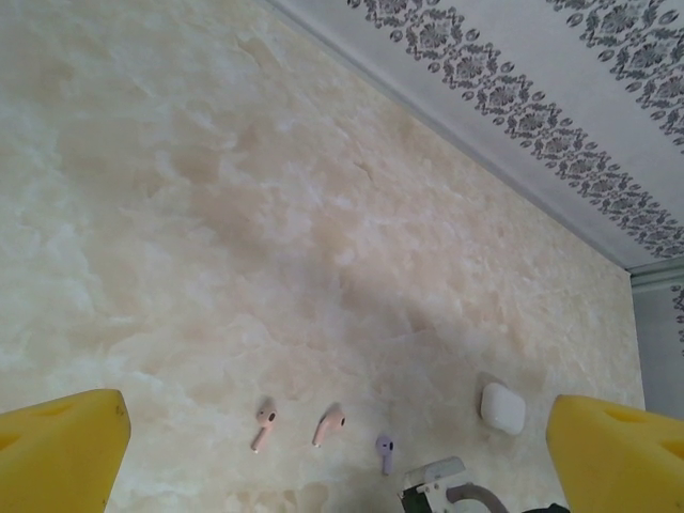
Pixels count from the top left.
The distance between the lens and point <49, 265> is 26.4 cm.
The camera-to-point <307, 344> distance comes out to 35.3 cm.
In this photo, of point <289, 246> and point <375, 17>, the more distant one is point <375, 17>.
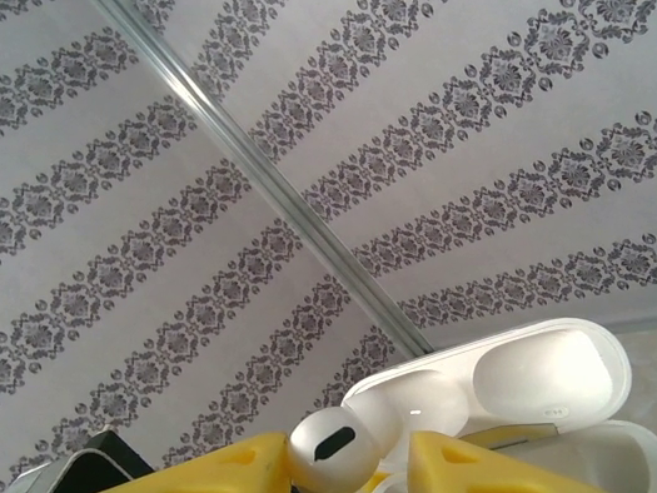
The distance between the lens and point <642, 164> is 49.2 cm.
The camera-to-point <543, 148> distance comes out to 54.8 cm.
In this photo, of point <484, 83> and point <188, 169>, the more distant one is point <188, 169>.
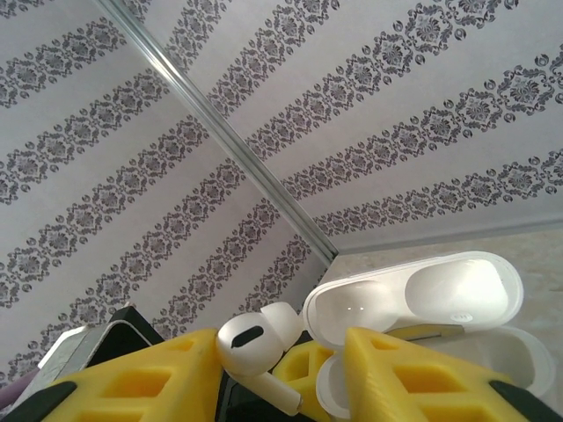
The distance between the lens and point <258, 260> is 85.7 cm.
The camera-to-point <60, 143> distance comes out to 66.8 cm.
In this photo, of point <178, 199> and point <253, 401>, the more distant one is point <178, 199>.
